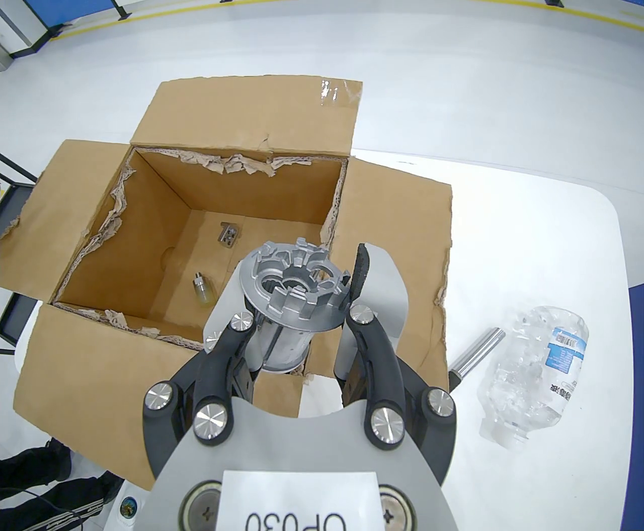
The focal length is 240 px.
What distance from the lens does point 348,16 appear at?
176.7 centimetres

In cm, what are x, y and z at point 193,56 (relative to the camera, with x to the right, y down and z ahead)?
(-91.5, -162.0, 183.0)

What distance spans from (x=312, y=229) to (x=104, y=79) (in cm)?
276.2

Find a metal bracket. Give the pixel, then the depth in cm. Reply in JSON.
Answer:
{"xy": [229, 234], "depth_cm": 41.7}

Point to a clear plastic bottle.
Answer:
(533, 372)

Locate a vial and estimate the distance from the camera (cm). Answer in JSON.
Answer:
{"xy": [202, 290], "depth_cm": 38.1}

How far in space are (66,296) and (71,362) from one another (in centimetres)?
8.3

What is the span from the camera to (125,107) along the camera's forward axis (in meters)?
1.715

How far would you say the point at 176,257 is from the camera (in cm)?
42.4

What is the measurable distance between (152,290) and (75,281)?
0.122 m

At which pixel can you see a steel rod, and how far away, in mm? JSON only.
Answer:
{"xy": [475, 349], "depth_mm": 317}

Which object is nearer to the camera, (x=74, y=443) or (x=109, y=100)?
(x=74, y=443)

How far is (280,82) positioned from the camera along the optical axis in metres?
0.313

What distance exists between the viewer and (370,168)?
0.269 metres

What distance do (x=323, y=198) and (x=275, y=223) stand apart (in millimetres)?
118

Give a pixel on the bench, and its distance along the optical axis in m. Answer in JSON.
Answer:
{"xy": [553, 242], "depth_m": 0.358}

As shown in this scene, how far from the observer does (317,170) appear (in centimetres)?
29.4

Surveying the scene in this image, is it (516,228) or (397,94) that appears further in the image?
(397,94)

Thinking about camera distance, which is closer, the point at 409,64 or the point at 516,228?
the point at 516,228

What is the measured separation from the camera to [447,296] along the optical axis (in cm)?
35.2

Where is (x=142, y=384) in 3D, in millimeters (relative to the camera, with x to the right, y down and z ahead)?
(-154, 117, 218)

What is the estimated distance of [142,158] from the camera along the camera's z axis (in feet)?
1.106
